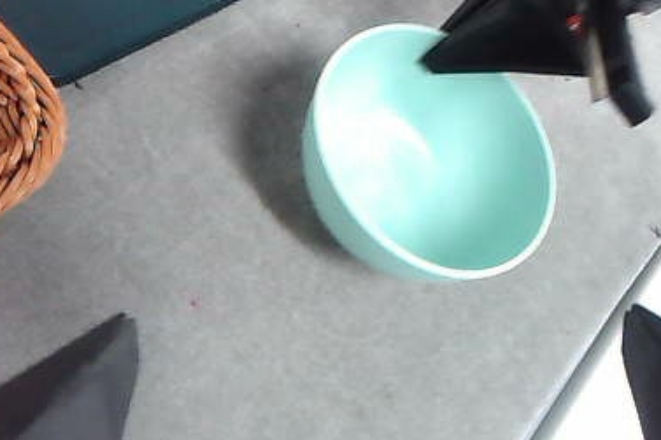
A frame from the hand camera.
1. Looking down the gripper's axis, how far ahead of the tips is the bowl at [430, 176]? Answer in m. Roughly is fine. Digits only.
0.27
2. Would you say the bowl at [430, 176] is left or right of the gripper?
right
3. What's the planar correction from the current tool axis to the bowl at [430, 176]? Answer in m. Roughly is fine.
right 0.02 / down 0.09
